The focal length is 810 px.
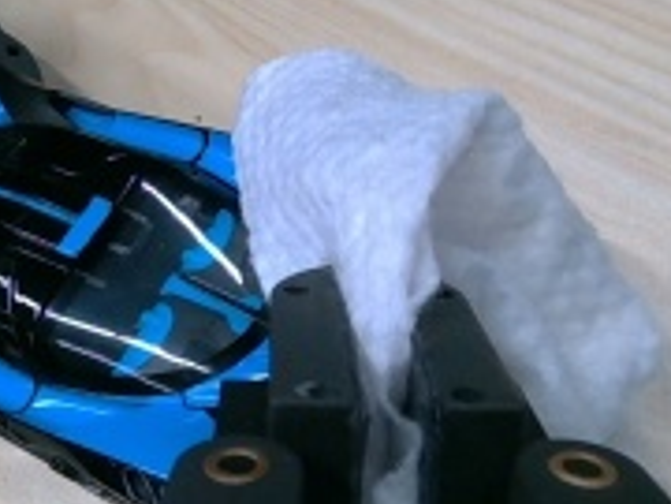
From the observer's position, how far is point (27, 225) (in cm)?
14.1

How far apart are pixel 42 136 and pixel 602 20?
113mm

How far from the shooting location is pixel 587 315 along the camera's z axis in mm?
106

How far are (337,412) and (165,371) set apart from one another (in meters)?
0.06

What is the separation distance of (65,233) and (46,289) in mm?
11

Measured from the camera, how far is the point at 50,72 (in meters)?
0.20

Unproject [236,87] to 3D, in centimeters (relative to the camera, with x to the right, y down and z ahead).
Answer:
(-2.3, -3.7, 18.3)

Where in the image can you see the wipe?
(423, 181)

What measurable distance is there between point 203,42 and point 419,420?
13.7 centimetres

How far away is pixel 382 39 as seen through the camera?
18.1 centimetres

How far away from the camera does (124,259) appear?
5.40 inches

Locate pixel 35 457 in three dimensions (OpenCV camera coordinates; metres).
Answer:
(-0.050, 0.034, 0.131)

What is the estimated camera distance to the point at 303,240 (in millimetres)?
108

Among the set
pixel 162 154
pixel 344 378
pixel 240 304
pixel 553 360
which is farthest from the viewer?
pixel 162 154

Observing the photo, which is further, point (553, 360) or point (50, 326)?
point (50, 326)

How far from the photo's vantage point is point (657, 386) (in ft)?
0.37

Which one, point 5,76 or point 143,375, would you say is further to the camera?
point 5,76

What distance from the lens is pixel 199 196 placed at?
14.1 centimetres
